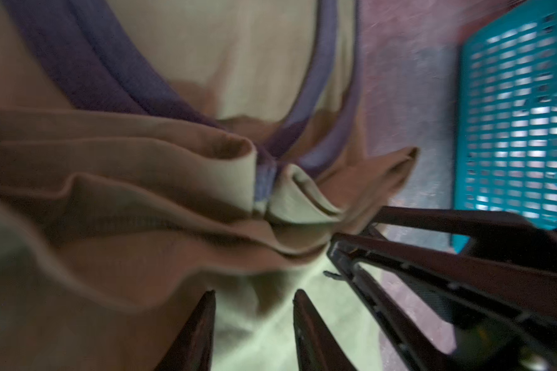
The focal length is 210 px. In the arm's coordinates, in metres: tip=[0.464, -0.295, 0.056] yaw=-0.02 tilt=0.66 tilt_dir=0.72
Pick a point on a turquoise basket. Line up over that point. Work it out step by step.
Turquoise basket: pixel (497, 138)
Where the gripper would land: (234, 285)
Offset right in the image ≈ 0.337 m
Offset up in the image ≈ 0.094 m
Image right, in the arm's axes = (cos(yaw), sin(yaw)) = (cos(-0.02), sin(-0.02)) = (1.000, -0.020)
Image up, in the arm's axes = (-sin(yaw), cos(yaw)) = (0.020, 1.000)
Move = offset right × image right + offset up × image up = 0.337 × (1.000, -0.020) + 0.094 × (0.020, 1.000) = (0.339, 0.087) m
Goal = tip + move = (0.464, -0.295) + (0.339, 0.087) = (0.803, -0.208) m
Length of the move = √(0.339² + 0.087²) = 0.350 m
Lined up already (within 0.02 m)? 0.350 ≥ 0.02, so no
